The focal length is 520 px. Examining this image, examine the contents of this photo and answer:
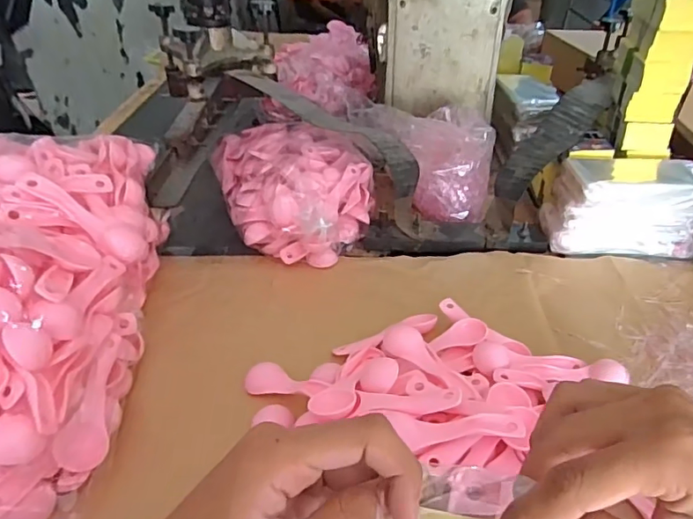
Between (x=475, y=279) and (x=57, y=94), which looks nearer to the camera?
(x=475, y=279)

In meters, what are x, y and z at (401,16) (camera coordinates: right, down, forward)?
(0.085, -0.349, 0.770)

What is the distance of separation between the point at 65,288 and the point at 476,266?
418 millimetres

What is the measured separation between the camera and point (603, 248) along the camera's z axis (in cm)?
64.4

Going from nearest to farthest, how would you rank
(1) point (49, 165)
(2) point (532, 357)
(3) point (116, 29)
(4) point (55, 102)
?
(2) point (532, 357) → (1) point (49, 165) → (4) point (55, 102) → (3) point (116, 29)

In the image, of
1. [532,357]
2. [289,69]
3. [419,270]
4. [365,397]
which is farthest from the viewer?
[289,69]

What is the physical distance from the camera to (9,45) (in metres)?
1.48

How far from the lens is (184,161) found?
2.313 ft

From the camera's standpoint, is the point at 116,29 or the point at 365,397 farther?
the point at 116,29

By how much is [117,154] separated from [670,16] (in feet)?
2.09

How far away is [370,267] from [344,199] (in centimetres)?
8.9

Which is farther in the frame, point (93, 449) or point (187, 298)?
point (187, 298)

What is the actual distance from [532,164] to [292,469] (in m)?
0.57

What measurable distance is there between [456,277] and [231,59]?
48.0 centimetres

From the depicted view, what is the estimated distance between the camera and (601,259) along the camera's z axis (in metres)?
0.62

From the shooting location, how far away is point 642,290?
572 millimetres

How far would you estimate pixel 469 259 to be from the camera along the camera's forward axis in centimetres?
63.9

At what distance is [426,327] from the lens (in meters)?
0.53

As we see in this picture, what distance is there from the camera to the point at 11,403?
0.38 meters

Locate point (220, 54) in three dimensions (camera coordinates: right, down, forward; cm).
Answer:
(-17.4, -29.7, 81.8)

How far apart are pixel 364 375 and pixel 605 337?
270 mm

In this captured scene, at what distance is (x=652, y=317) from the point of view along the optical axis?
1.754 ft

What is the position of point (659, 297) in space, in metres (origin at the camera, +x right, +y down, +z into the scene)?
(0.370, 0.045, 0.563)
